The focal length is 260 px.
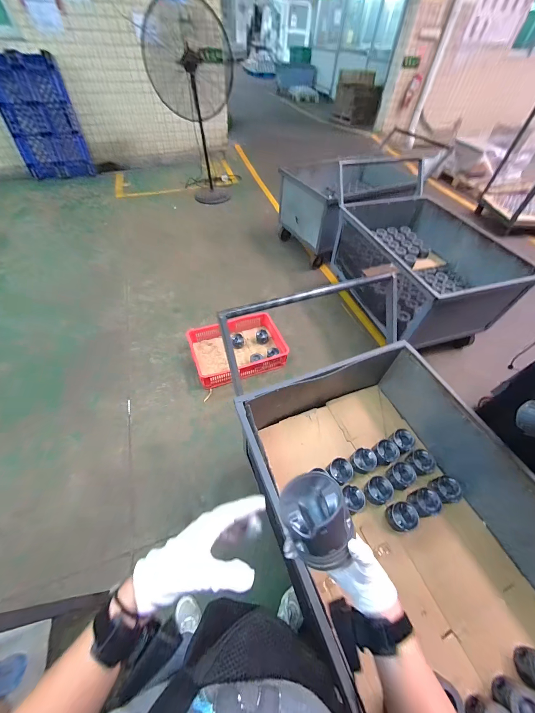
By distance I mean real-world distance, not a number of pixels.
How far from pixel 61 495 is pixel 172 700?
1.568 meters

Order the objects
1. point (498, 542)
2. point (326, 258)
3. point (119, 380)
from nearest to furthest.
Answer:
point (498, 542) < point (119, 380) < point (326, 258)

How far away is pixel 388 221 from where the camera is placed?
2.057m

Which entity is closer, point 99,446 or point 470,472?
point 470,472

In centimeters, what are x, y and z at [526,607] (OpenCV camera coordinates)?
(82.3, 79.7, 81.8)

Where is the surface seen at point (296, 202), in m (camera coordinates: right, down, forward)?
(0.261, -1.389, 2.321)

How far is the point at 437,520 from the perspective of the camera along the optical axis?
96.0 centimetres

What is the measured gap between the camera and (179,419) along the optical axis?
152.8cm

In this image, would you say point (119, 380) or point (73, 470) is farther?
point (119, 380)

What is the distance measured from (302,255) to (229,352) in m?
2.016

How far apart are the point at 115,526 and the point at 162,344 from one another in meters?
1.133

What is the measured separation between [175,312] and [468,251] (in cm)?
220.4

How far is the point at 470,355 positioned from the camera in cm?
185.1

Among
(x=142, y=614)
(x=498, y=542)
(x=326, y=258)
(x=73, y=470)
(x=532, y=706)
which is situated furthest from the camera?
(x=326, y=258)

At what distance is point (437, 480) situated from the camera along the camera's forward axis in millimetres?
982

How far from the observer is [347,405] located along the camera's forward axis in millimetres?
1228

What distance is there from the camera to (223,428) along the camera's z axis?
146.4cm

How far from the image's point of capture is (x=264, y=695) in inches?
8.88

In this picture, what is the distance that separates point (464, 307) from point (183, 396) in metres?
1.729

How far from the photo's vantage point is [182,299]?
2218 millimetres

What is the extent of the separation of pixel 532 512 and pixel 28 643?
156.3 centimetres

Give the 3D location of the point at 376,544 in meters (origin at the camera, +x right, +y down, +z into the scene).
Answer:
(0.380, 0.657, 0.900)

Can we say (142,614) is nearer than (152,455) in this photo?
Yes
